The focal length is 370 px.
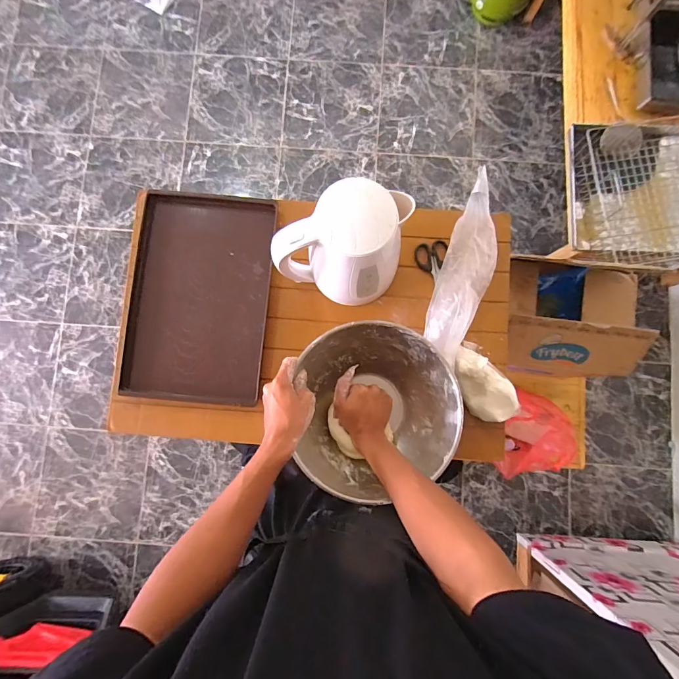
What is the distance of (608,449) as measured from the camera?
1344 mm

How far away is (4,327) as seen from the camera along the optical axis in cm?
140.1

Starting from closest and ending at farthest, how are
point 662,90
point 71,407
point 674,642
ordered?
point 674,642 < point 662,90 < point 71,407

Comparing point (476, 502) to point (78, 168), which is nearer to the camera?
point (476, 502)

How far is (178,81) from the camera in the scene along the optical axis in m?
1.51

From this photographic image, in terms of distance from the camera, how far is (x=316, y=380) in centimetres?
61.3

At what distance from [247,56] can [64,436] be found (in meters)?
1.65

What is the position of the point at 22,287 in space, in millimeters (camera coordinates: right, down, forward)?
(-1204, -196, 1398)

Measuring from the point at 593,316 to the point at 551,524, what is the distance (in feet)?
2.94

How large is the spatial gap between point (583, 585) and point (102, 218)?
1992 mm

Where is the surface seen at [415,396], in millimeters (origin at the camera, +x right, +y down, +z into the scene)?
(129, 98, 624)

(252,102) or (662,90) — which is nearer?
(662,90)

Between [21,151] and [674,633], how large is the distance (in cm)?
248.7

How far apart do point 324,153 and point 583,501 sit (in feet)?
5.40

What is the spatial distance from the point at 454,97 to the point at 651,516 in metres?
1.73

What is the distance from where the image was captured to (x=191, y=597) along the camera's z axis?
1.217 feet

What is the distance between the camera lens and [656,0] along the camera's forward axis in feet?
3.31

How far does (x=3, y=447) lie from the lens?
135.2 cm

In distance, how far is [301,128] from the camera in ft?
4.86

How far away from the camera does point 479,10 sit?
1.44 m

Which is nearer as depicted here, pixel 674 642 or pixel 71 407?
pixel 674 642

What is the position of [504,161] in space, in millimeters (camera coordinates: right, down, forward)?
(644, -692, 1454)

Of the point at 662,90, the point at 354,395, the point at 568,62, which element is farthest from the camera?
the point at 568,62
